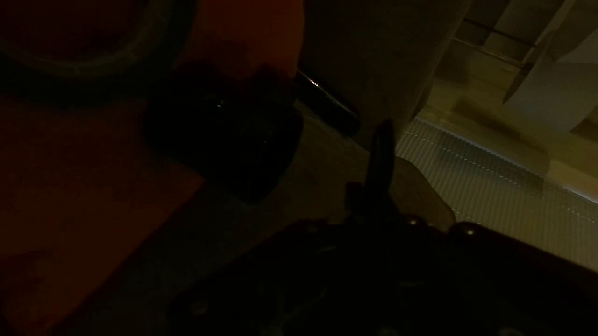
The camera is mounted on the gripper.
Query: How far does the camera sit from point (488,110) (centimetres)? A rough figure will do.
Result: 153
Query: Point (179,185) to point (457,129), how far (centimetres)? A rough figure will do.
Result: 135
Query: Is point (429,24) at a shallower depth than point (540,112)?
Result: yep
Query: Let me know the depth of point (457,129). Report lengths in centimetres. A rough figure will do.
Result: 143
Query: Camera-wise, point (474,232) or point (179,185), which is closer?
Result: point (474,232)
Query: I'm wondering how far point (540,112) is from point (474,232). Report lengths in centimetres. A rough figure will do.
Result: 126
